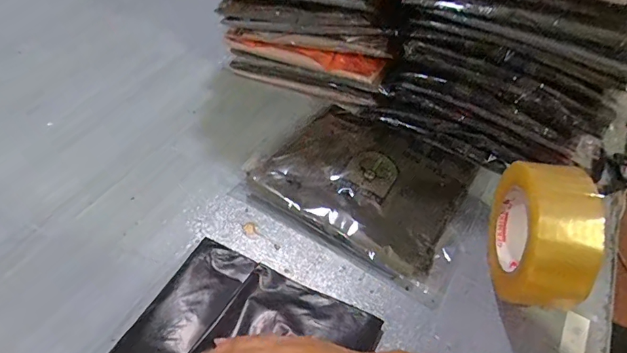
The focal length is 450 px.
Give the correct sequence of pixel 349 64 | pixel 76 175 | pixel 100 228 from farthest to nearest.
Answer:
pixel 349 64 → pixel 76 175 → pixel 100 228

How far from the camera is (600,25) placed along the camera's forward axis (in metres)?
0.423

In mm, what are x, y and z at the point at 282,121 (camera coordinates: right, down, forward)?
(-42, -74, 614)

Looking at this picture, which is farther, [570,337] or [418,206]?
[418,206]

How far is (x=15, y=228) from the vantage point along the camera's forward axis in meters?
0.475

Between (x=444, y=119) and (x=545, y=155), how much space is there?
126mm

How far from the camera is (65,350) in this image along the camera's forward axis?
15.06 inches

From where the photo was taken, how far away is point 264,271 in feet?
1.440

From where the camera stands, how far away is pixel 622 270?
4.049ft

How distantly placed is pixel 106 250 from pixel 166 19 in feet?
2.591

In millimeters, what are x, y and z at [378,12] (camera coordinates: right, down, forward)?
(75, -190, 525)

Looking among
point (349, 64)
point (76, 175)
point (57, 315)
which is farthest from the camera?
point (349, 64)

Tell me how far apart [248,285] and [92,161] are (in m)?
0.262

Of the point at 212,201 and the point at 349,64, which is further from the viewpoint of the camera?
the point at 349,64

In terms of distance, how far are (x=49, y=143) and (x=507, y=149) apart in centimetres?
56.1

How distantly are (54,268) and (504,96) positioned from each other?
50.7 cm

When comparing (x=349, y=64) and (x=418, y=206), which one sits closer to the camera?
(x=418, y=206)

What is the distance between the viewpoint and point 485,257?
476mm

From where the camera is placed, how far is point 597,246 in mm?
359

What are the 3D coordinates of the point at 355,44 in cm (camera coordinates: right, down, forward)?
(5.4, -16.8, 57.6)

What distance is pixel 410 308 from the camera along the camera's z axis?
1.406 ft

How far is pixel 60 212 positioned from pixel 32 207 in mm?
38

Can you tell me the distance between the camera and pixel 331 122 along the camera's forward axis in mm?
585
